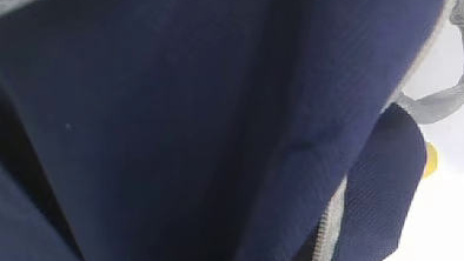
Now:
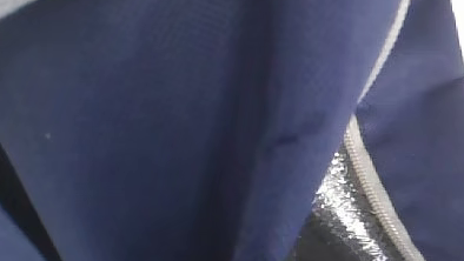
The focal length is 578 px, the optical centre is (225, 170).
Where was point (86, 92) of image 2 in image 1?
[110, 85]
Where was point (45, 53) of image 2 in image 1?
[69, 46]
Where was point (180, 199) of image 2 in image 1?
[203, 191]
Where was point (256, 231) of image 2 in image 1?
moved
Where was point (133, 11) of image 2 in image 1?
[156, 3]
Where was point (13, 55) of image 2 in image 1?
[37, 49]
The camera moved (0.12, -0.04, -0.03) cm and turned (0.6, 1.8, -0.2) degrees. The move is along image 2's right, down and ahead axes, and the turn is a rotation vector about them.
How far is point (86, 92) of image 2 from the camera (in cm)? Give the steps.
Same point in image 1: (110, 85)
Lens distortion: small
With the camera's turn undone = (110, 85) rotated by (-0.6, -1.8, 0.2) degrees = (91, 90)
Parallax in x = 91 - 86 = 5 px, too small to triangulate
Depth by eye: about 11.7 cm
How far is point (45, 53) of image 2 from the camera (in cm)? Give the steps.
Same point in image 1: (69, 46)
Lens distortion: small
With the camera's turn undone = (69, 46) rotated by (-0.6, -1.8, 0.2) degrees = (50, 51)
Parallax in x = 50 - 45 = 5 px, too small to triangulate
Depth by eye: about 11.5 cm
